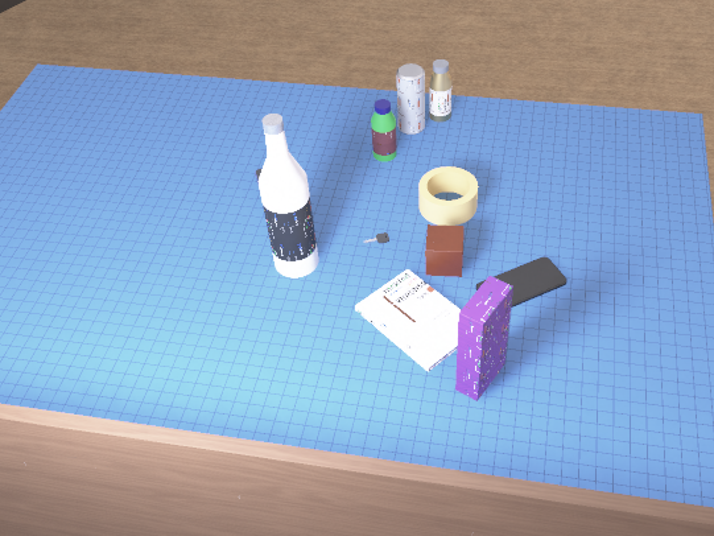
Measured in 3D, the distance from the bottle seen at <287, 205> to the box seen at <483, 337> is 0.38 m.
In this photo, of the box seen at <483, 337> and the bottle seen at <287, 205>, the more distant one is the bottle.
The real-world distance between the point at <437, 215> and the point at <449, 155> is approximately 0.19 m.
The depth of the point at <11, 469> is 1.11 m.
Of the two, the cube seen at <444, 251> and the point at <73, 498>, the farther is the cube seen at <444, 251>.
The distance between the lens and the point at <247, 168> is 1.63 m.
